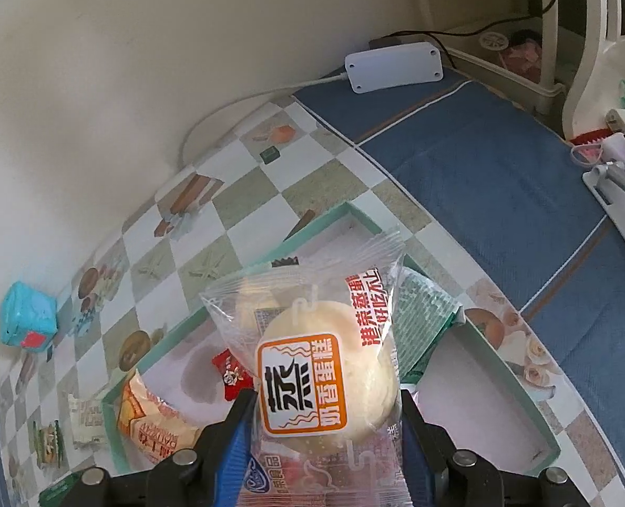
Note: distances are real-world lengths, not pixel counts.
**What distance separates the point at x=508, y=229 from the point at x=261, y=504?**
About 0.249 m

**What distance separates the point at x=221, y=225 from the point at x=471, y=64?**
About 0.395 m

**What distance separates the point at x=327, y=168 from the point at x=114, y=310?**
About 0.293 m

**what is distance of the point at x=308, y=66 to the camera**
About 0.406 m

